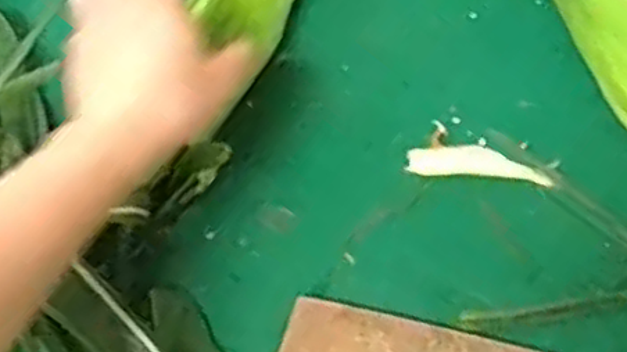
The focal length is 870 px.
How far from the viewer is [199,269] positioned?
21.56 inches

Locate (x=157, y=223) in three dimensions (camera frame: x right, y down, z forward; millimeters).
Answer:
(-92, 29, 559)

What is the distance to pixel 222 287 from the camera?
0.541 metres

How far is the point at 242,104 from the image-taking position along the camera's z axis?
0.595 meters

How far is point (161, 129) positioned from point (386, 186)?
16.7 centimetres

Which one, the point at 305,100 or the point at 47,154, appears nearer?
the point at 47,154

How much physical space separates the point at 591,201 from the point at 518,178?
0.160 ft

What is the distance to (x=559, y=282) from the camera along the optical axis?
0.509 meters

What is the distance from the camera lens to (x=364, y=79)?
59.3cm

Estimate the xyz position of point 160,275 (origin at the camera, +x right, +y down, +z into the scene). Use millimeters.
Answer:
(-89, 59, 545)

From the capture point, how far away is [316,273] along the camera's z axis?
0.541 metres

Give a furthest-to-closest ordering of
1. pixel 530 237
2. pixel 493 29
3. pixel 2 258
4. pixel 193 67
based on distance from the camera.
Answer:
pixel 493 29 → pixel 530 237 → pixel 193 67 → pixel 2 258

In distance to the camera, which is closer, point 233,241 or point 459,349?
point 459,349

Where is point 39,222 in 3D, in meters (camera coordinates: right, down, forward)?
(-0.114, 0.020, 0.401)

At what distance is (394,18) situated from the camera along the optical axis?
609 mm

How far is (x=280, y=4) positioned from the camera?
22.99 inches

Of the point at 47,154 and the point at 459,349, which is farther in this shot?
the point at 459,349

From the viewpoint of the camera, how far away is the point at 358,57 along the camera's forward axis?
601mm

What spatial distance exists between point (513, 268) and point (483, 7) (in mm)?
192

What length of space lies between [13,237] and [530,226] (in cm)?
29.0

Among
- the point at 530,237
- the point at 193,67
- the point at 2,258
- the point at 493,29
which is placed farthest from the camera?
the point at 493,29

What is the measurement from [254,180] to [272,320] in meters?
0.094

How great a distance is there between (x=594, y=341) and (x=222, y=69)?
0.259m
